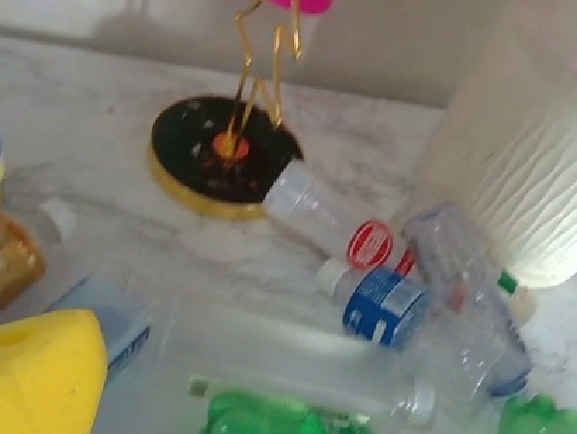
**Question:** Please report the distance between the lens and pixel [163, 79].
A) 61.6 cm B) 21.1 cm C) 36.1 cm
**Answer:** A

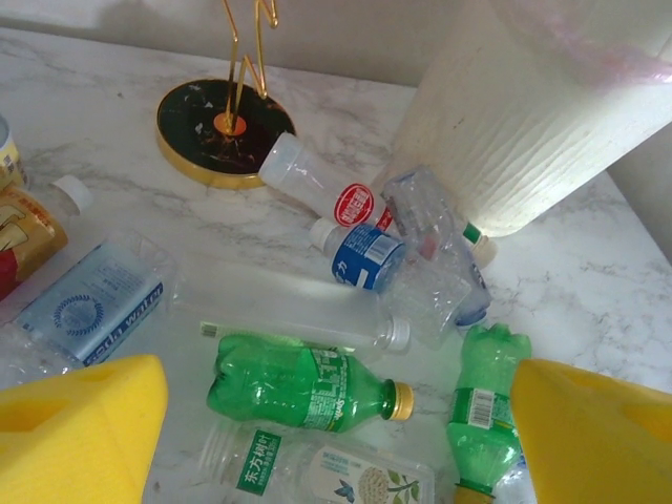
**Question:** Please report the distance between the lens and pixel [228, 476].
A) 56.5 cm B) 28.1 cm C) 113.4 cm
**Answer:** B

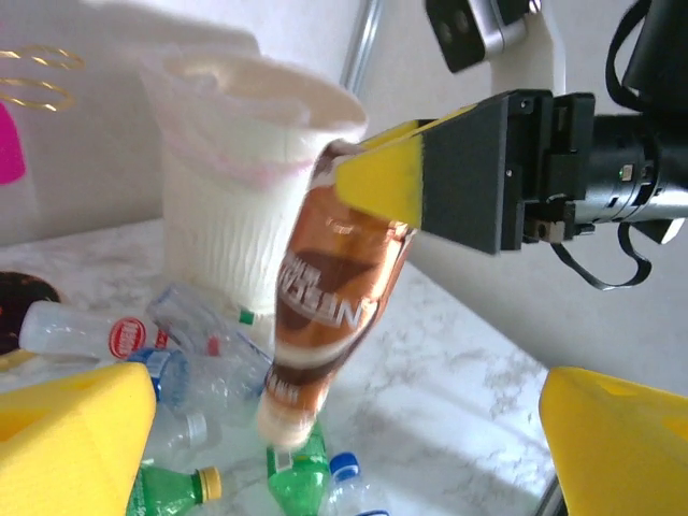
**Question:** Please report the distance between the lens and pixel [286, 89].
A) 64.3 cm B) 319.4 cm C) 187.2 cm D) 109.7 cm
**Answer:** A

